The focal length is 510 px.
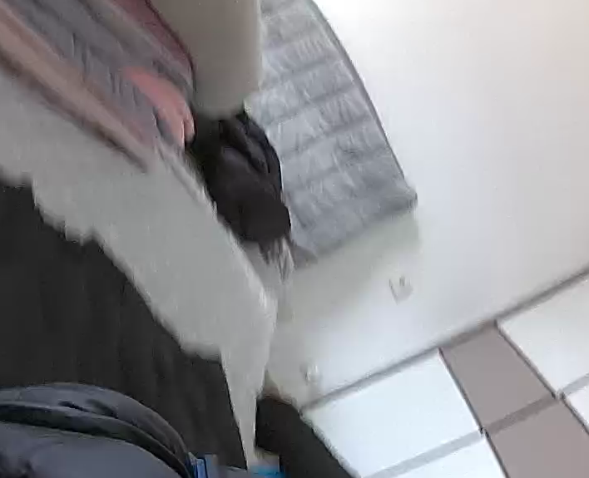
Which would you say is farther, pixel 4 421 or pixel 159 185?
pixel 159 185

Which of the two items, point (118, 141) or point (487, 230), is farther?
point (487, 230)

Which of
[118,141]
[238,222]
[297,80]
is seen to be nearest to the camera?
[118,141]

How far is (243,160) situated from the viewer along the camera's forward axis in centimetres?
153.9

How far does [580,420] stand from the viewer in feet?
5.138

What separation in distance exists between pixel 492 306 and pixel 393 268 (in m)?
0.586

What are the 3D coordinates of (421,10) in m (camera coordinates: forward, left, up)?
(2.133, -0.624, 1.052)

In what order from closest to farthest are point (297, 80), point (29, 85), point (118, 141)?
point (29, 85) → point (118, 141) → point (297, 80)

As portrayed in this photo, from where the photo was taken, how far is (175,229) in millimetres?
1005

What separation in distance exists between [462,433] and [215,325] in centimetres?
134.9

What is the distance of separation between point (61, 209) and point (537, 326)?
2.258 m

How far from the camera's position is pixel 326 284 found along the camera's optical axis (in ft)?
7.990

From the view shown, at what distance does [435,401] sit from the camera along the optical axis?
6.925 ft

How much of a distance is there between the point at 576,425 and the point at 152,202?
1.592 meters

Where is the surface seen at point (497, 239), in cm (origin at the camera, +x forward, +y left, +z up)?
(240.8, -101.2, 3.9)

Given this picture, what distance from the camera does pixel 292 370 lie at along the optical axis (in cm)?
252.9

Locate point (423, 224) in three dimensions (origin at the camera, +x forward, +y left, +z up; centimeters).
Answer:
(238.0, -61.6, 8.7)

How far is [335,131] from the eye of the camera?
7.110 ft

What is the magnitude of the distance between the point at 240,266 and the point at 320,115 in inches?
39.24

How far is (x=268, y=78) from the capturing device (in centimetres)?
208.5

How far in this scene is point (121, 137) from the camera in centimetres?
89.6

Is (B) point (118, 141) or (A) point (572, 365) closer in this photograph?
(B) point (118, 141)

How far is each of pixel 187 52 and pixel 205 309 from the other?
1.606 ft
